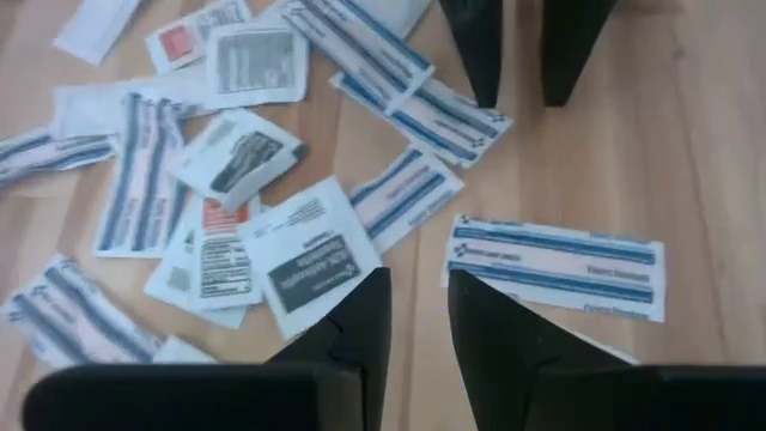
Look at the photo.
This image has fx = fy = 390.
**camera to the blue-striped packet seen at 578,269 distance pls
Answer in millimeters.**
about 165 millimeters

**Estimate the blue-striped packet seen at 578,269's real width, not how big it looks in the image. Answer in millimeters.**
about 33 millimeters

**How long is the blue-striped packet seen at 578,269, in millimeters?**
about 90 millimeters

